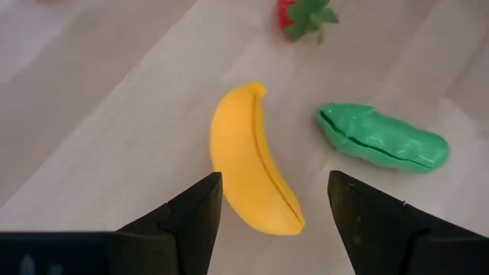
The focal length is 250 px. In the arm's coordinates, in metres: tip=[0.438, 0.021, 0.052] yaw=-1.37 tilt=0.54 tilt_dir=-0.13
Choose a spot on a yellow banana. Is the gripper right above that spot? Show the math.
Yellow banana: at (252, 163)
Spot straight below the gripper: (260, 182)
Offset right in the picture: about -0.003 m
Offset up in the picture: about 0.010 m
Picture right, in the arm's axes = (cos(yaw), sin(yaw)) = (cos(-1.37), sin(-1.37)) = (0.199, -0.980)
Picture up, in the arm's axes = (-sin(yaw), cos(yaw)) = (0.980, 0.199)
Move = offset right * picture right + offset up * picture up = -0.003 * (0.199, -0.980) + 0.010 * (0.980, 0.199) = (0.009, 0.005) m
Goal = tip + move = (0.438, 0.021) + (0.009, 0.005) = (0.447, 0.026) m
Length of the move = sqrt(0.009^2 + 0.005^2) = 0.010 m
Lined up (within 0.02 m)? 0.010 < 0.02, so yes
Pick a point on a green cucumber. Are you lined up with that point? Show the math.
Green cucumber: at (382, 137)
Spot straight below the gripper: (260, 182)
Offset right in the picture: about 0.077 m
Offset up in the picture: about 0.026 m
Picture right, in the arm's axes = (cos(yaw), sin(yaw)) = (cos(-1.37), sin(-1.37)) = (0.199, -0.980)
Picture up, in the arm's axes = (-sin(yaw), cos(yaw)) = (0.980, 0.199)
Move = offset right * picture right + offset up * picture up = 0.077 * (0.199, -0.980) + 0.026 * (0.980, 0.199) = (0.041, -0.070) m
Goal = tip + move = (0.438, 0.021) + (0.041, -0.070) = (0.479, -0.049) m
Length of the move = sqrt(0.041^2 + (-0.070)^2) = 0.081 m
Lined up (within 0.02 m)? 0.081 >= 0.02, so no
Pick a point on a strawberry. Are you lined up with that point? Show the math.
Strawberry: at (306, 14)
Spot straight below the gripper: (260, 182)
Offset right in the picture: about 0.032 m
Offset up in the picture: about 0.103 m
Picture right, in the arm's axes = (cos(yaw), sin(yaw)) = (cos(-1.37), sin(-1.37)) = (0.199, -0.980)
Picture up, in the arm's axes = (-sin(yaw), cos(yaw)) = (0.980, 0.199)
Move = offset right * picture right + offset up * picture up = 0.032 * (0.199, -0.980) + 0.103 * (0.980, 0.199) = (0.107, -0.011) m
Goal = tip + move = (0.438, 0.021) + (0.107, -0.011) = (0.545, 0.010) m
Length of the move = sqrt(0.107^2 + (-0.011)^2) = 0.108 m
Lined up (within 0.02 m)? 0.108 >= 0.02, so no
